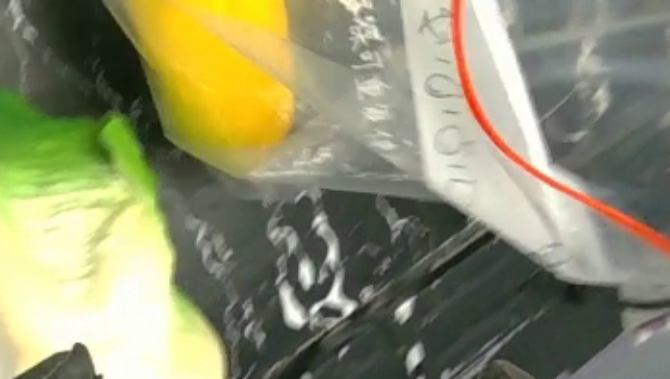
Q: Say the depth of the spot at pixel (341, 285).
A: 43.2 centimetres
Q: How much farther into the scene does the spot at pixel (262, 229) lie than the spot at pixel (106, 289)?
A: 16.8 centimetres
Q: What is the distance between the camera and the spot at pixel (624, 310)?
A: 59.2 centimetres
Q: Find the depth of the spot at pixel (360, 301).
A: 44.1 centimetres
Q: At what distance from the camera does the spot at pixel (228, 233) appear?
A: 38.7 centimetres
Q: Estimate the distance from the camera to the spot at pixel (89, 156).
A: 25.1 centimetres
